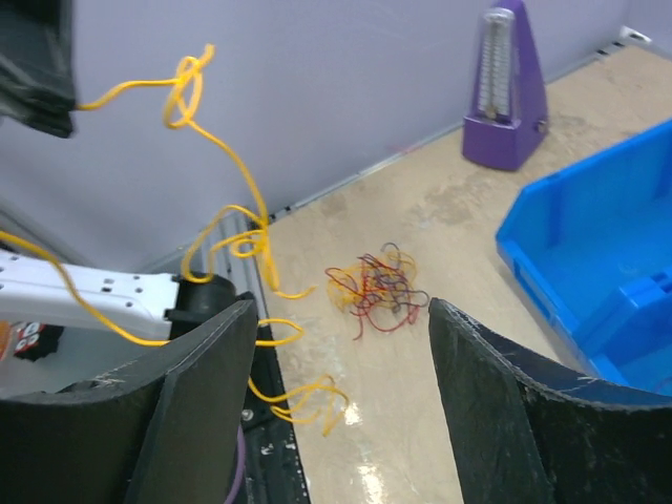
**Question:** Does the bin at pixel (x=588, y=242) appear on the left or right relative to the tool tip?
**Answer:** right

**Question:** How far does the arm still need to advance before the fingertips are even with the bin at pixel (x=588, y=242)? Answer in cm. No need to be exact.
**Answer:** roughly 24 centimeters

